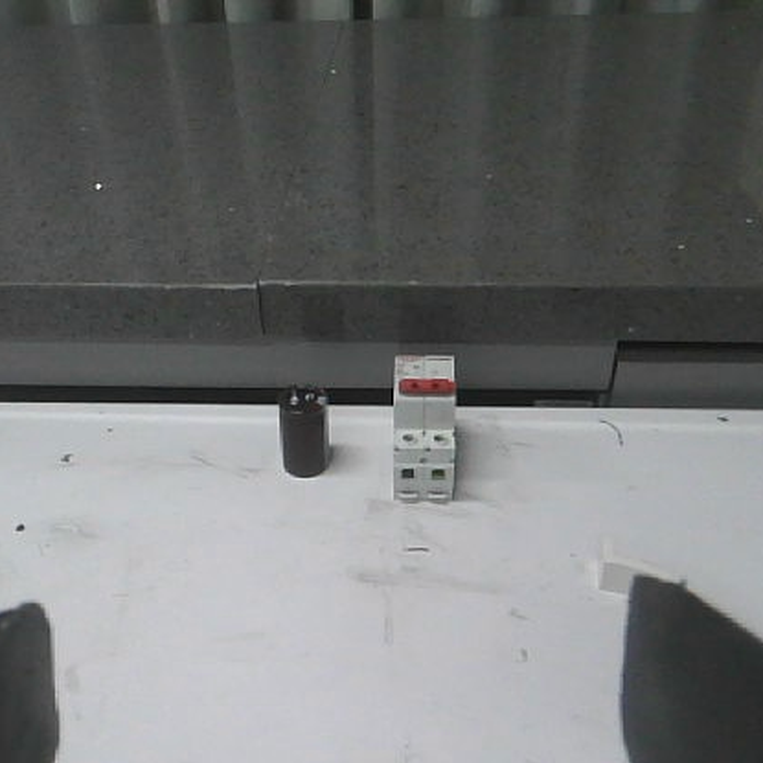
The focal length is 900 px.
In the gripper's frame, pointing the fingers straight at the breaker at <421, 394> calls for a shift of 1.9 inches right and 3.8 inches down.
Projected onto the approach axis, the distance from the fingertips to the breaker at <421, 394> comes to 15.5 inches.
